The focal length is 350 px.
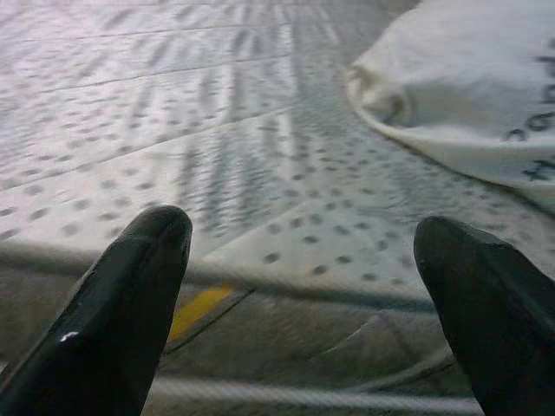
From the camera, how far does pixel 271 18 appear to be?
53.0cm

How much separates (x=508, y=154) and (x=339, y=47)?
0.31 meters

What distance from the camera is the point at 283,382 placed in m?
0.19

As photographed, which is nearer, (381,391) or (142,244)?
(142,244)

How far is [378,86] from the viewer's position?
307 millimetres

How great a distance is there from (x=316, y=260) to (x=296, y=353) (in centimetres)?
4.9

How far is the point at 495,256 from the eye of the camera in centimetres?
7.0

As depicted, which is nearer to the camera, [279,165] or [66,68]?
[279,165]

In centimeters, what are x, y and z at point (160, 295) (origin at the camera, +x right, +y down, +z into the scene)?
(-2.7, 2.0, 7.8)

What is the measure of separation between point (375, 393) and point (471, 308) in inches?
6.00

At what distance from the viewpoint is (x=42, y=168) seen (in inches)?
8.14

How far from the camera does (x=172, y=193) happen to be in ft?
0.69

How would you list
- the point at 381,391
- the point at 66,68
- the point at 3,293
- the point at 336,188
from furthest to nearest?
the point at 66,68 → the point at 336,188 → the point at 381,391 → the point at 3,293

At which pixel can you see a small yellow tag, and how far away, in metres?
[199,310], 0.174 metres

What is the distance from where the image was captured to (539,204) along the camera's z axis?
263 mm

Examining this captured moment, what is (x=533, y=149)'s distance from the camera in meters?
0.25

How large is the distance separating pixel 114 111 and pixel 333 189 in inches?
6.76

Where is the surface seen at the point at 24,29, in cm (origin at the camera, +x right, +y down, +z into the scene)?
(-24.9, -17.0, 34.2)
